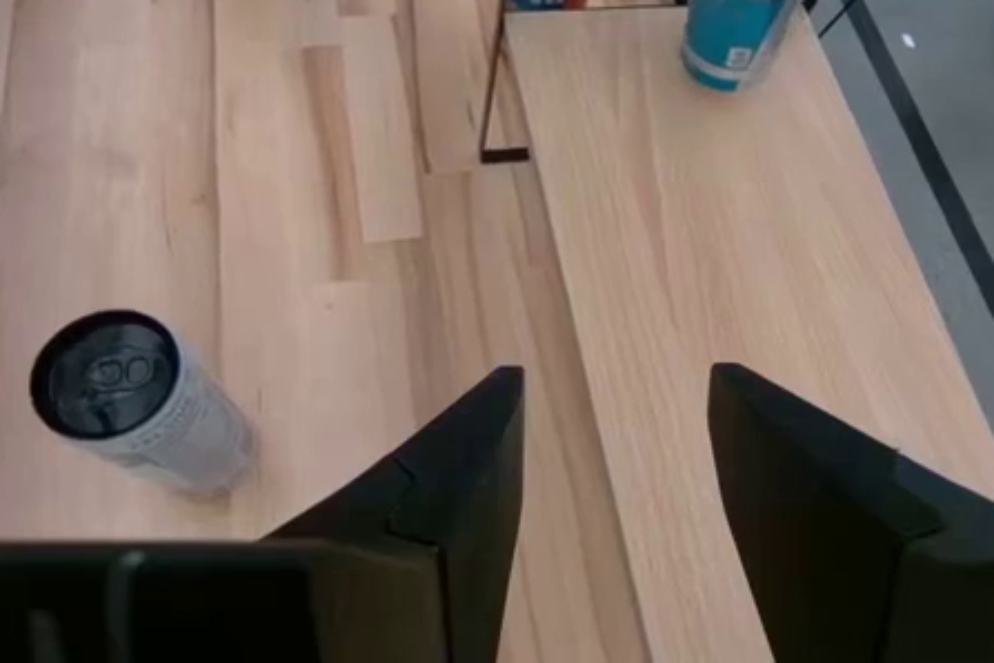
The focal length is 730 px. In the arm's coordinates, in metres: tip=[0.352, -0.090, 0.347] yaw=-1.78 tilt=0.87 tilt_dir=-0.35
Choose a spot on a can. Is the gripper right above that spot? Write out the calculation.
Can: at (130, 399)
Spot straight below the gripper: (474, 589)
Offset right in the image ≈ -0.150 m
Offset up in the image ≈ 0.055 m
Image right, in the arm's axes = (cos(yaw), sin(yaw)) = (cos(-1.78), sin(-1.78)) = (-0.208, -0.978)
Image up, in the arm's axes = (-sin(yaw), cos(yaw)) = (0.978, -0.208)
Move = offset right × image right + offset up × image up = -0.150 × (-0.208, -0.978) + 0.055 × (0.978, -0.208) = (0.085, 0.135) m
New position = tip + move = (0.352, -0.090) + (0.085, 0.135) = (0.437, 0.045) m
Distance to move = √(0.085² + 0.135²) = 0.160 m
Lined up (within 0.02 m)? 0.160 ≥ 0.02, so no
